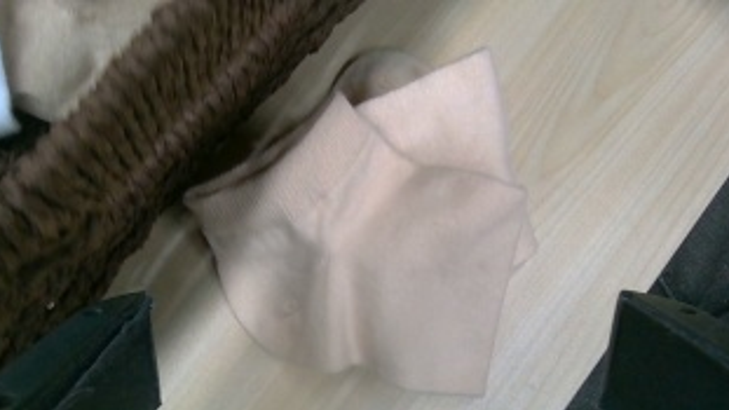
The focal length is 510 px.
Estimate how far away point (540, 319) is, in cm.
21.5
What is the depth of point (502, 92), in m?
0.21
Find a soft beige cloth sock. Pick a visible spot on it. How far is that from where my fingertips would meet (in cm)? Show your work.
Where the fingertips would meet: pixel (374, 315), depth ≈ 11.4 cm
Soft beige cloth sock: pixel (366, 228), depth ≈ 16.8 cm
Ahead = object depth - fingertip depth = 16.8 - 11.4 = 5.4 cm
Right of the fingertips ≈ 0.2 cm
Down from the fingertips ≈ -2.5 cm
Total distance = sqrt(ahead^2 + right^2 + down^2) = sqrt(5.4^2 + 0.2^2 + (-2.5)^2) = 6.0 cm
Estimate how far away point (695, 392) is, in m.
0.07
